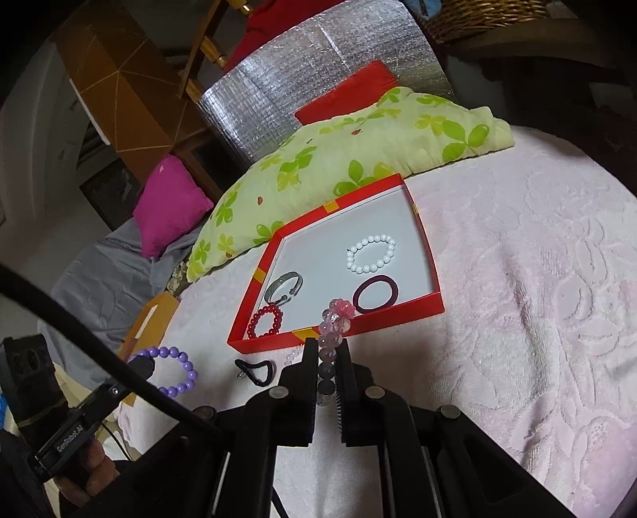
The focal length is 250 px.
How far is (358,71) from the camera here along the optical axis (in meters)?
0.649

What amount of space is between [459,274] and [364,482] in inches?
8.23

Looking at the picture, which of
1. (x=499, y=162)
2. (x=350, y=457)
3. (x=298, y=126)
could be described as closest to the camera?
(x=350, y=457)

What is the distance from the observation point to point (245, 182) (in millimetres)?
571

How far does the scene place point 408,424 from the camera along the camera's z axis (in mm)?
61

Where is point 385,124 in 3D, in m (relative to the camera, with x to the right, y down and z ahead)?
(0.117, -0.290, 0.377)

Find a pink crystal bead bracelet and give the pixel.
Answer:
[333,329]

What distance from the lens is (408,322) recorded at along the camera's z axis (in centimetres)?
21.6

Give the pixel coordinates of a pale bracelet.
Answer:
(293, 355)

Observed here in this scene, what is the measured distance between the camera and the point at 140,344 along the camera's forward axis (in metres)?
0.507

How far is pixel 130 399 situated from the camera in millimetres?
424

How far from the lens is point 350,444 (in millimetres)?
68

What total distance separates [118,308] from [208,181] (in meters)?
0.650

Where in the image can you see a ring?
[255, 371]

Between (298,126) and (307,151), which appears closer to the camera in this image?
(307,151)

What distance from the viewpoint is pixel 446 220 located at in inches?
11.02

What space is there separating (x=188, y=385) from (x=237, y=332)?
5.30 inches

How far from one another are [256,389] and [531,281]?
12.34 inches

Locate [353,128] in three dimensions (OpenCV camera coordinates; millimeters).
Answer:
(63, -310, 429)

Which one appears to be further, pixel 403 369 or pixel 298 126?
pixel 298 126
